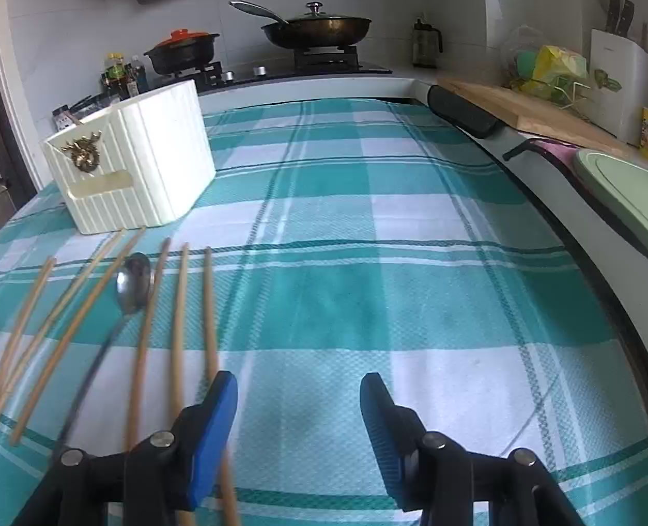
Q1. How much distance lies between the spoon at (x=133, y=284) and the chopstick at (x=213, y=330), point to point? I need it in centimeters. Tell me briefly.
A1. Around 7.6 centimetres, point to point.

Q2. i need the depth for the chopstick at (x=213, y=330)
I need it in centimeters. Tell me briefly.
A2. About 17.8 centimetres.

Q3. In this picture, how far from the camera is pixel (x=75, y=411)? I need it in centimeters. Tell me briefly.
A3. I'd estimate 13.1 centimetres.

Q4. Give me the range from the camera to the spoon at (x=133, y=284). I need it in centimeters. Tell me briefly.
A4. The spoon at (x=133, y=284) sits about 19.5 centimetres away.

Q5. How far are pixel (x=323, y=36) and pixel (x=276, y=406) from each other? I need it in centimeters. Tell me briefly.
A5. ~89.0 centimetres

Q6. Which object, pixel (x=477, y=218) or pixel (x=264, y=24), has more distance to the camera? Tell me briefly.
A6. Pixel (x=264, y=24) is further away.

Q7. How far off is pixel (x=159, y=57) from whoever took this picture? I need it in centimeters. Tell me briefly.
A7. Its depth is about 73.4 centimetres.

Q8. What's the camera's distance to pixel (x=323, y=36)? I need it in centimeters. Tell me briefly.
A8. Roughly 70.3 centimetres from the viewpoint.

